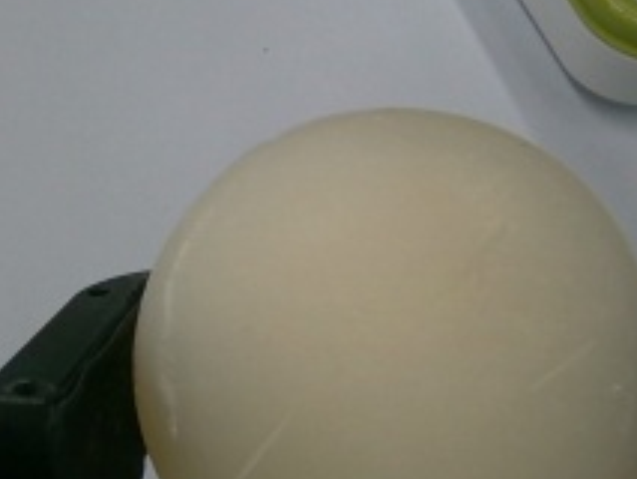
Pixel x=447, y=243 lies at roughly 68 millimetres from the camera.
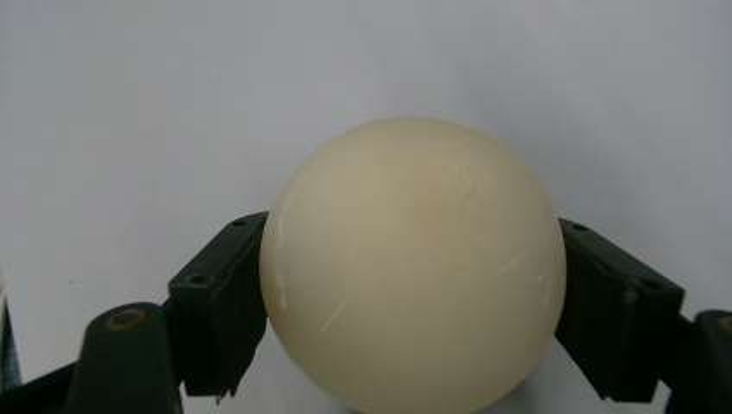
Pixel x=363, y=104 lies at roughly 138 millimetres from the camera.
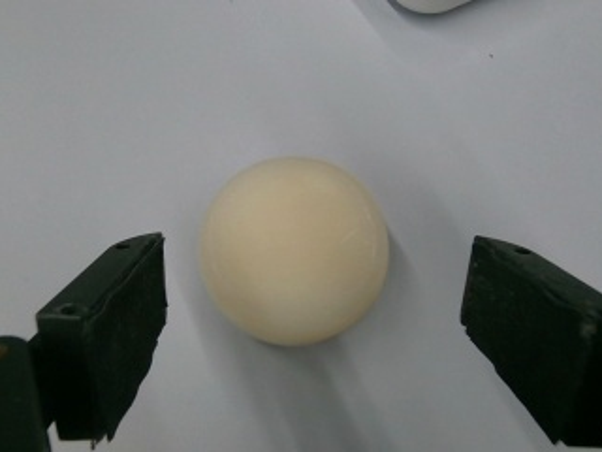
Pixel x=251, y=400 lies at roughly 154 millimetres from the camera.
